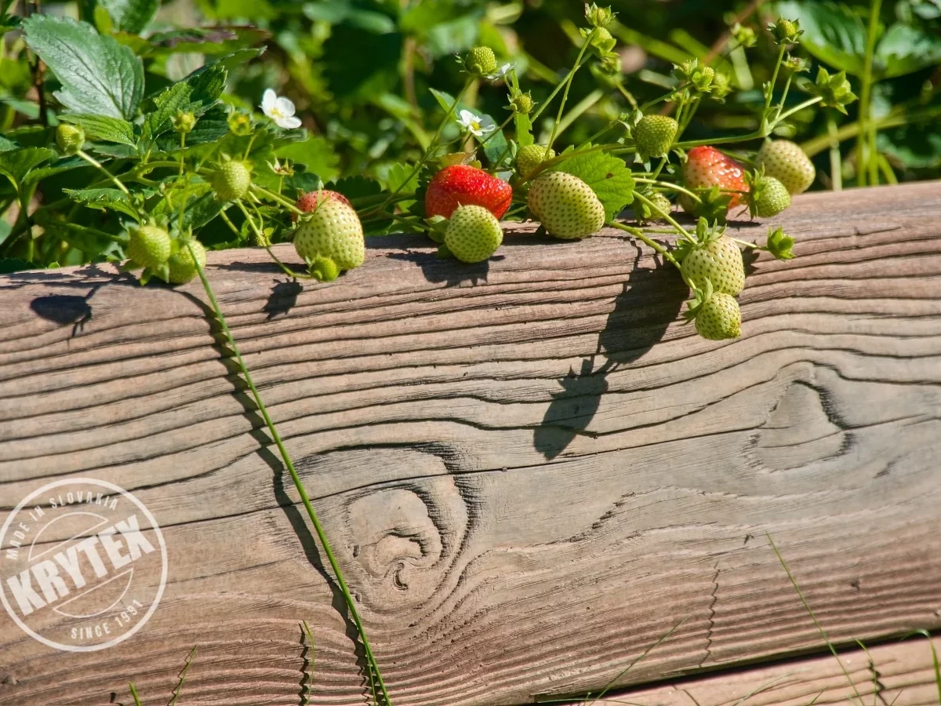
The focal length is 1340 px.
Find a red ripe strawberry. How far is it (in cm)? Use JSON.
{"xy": [466, 191], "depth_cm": 46.3}
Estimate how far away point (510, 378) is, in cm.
44.9
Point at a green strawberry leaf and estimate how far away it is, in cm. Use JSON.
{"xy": [88, 66], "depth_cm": 46.7}
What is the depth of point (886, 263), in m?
0.497
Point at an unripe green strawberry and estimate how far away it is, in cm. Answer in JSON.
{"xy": [331, 235], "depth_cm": 42.0}
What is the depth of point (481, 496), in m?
0.450
